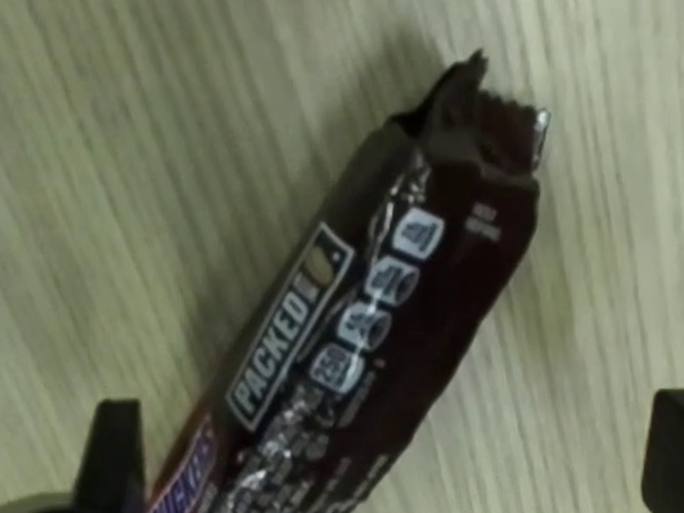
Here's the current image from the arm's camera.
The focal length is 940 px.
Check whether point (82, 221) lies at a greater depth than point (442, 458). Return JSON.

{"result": false}

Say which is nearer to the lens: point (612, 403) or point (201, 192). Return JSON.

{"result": "point (201, 192)"}

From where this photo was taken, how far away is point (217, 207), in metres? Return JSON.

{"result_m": 0.171}

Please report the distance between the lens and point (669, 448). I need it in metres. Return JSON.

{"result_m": 0.158}

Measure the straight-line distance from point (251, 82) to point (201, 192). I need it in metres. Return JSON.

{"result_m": 0.021}

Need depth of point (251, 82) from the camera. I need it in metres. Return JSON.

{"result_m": 0.165}

